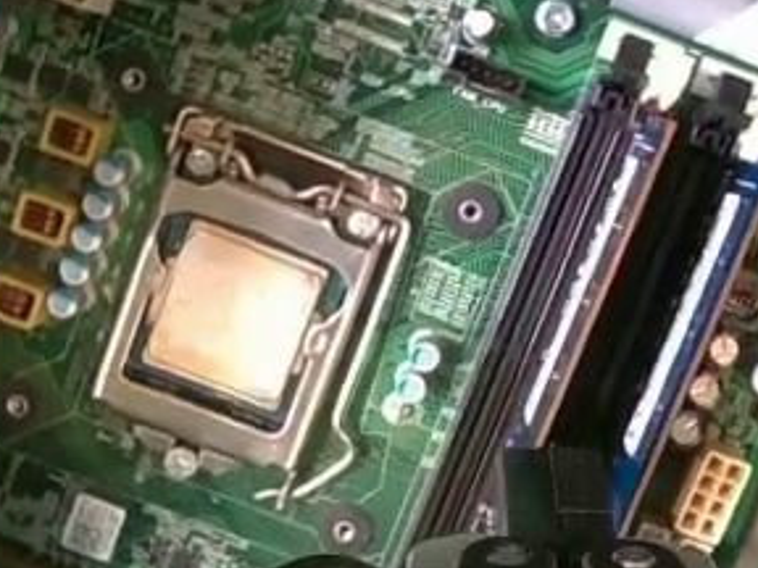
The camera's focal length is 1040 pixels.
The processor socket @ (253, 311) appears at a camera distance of 215 millimetres.
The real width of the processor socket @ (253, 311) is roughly 49 millimetres.
